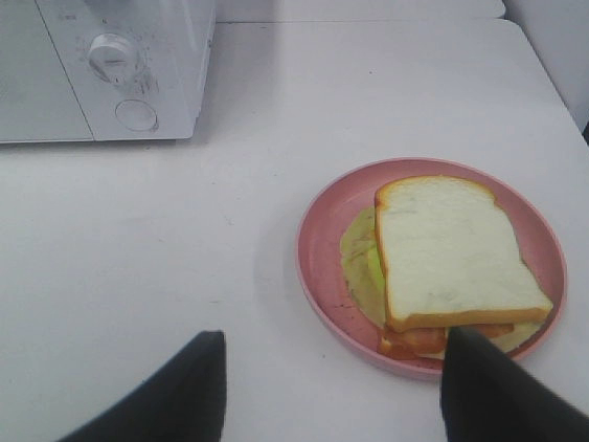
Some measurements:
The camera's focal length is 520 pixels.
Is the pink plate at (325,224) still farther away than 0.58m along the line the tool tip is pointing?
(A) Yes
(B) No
(B) No
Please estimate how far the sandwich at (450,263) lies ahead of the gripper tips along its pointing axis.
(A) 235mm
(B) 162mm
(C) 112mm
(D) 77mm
(A) 235mm
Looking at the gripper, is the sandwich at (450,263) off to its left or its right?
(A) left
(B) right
(B) right
